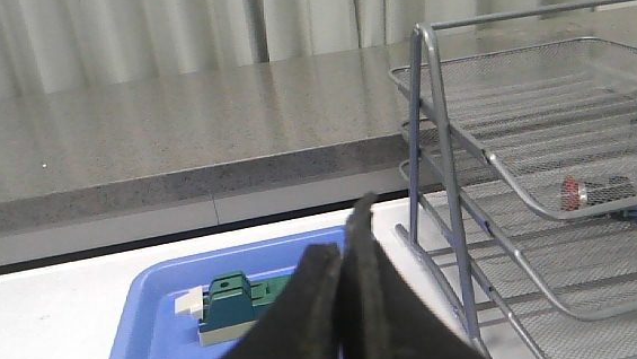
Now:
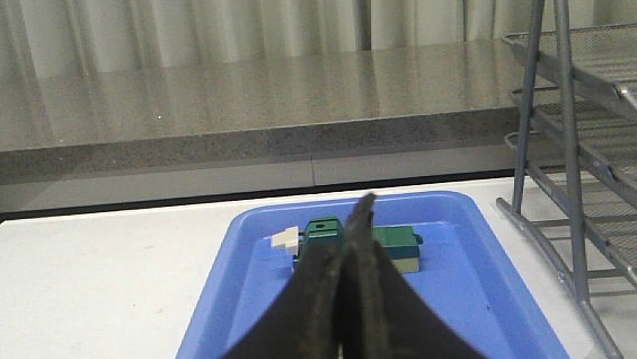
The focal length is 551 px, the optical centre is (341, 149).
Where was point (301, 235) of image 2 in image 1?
[206, 295]
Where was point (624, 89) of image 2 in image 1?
[492, 156]
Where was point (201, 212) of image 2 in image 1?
[99, 268]
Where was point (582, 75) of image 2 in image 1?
[457, 133]
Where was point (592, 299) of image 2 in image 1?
[482, 331]
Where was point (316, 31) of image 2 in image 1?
[210, 46]
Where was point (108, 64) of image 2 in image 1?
out of view
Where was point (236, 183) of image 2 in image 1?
[135, 231]
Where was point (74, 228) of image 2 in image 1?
out of view
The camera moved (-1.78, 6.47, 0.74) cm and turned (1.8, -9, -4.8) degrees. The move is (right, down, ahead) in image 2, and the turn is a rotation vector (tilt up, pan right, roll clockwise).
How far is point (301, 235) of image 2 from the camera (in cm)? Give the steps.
In image 1: (206, 295)
Lens distortion: small
With the camera's turn undone = (206, 295) rotated by (-1.8, 9, 4.8) degrees = (282, 301)
Parallax in y = 301 − 235 = 66 px
Pixels from centre = 301 − 149 = 152 px
Depth = (focal length × move down − pixels from centre × move ahead) ÷ parallax = (551 × 6.47 − 152 × 0.74) ÷ 66 = (3564.97 − 112.48) ÷ 66 = 3452.49 ÷ 66 = 52.3 cm
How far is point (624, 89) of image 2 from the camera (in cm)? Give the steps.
In image 1: (492, 156)
Lens distortion: small
With the camera's turn undone = (492, 156) rotated by (-1.8, 9, 4.8) degrees = (588, 191)
Parallax in y = 191 − 89 = 102 px
Pixels from centre = 191 − 149 = 42 px
Depth = (focal length × move down − pixels from centre × move ahead) ÷ parallax = (551 × 6.47 − 42 × 0.74) ÷ 102 = (3564.97 − 31.08) ÷ 102 = 3533.89 ÷ 102 = 34.6 cm
